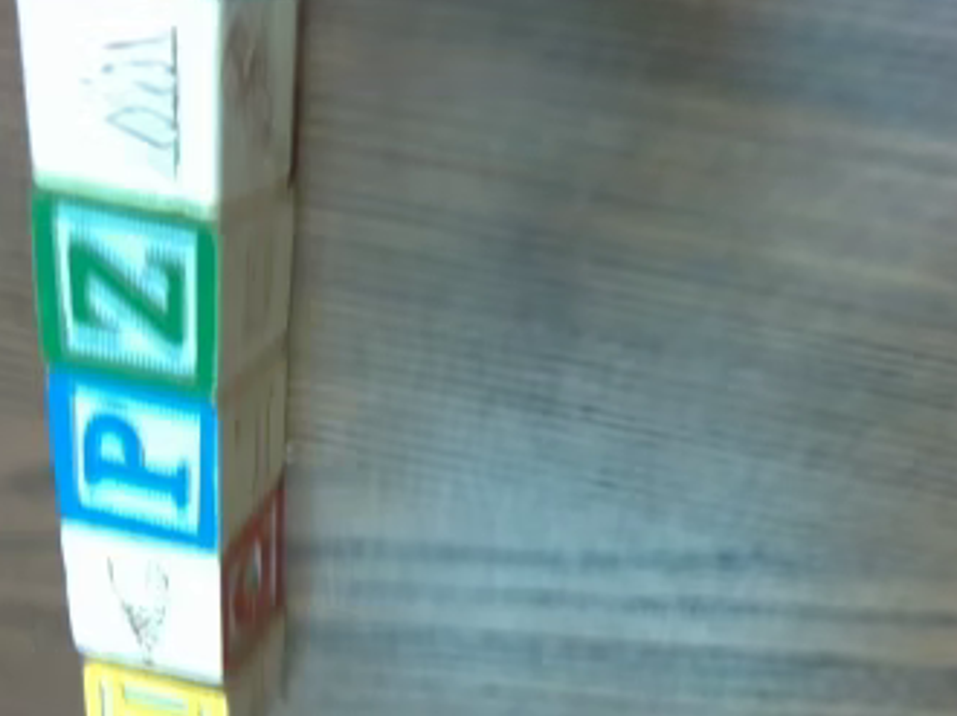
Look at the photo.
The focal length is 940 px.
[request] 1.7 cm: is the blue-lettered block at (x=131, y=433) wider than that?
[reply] Yes
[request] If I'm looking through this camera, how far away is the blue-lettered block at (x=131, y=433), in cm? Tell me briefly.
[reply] Somewhere near 15.5 cm.
